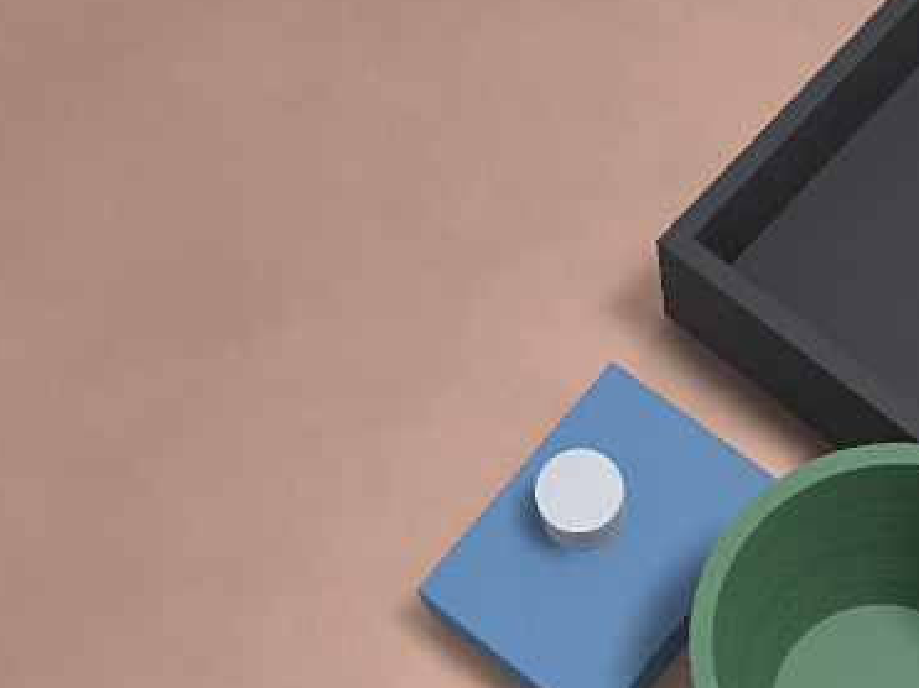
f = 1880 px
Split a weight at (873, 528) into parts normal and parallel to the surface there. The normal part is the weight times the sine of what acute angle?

roughly 12 degrees

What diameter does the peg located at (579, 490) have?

roughly 2.0 centimetres

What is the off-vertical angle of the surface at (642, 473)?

roughly 90 degrees

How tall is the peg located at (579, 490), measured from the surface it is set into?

roughly 1.5 centimetres

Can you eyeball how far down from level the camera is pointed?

roughly 65 degrees

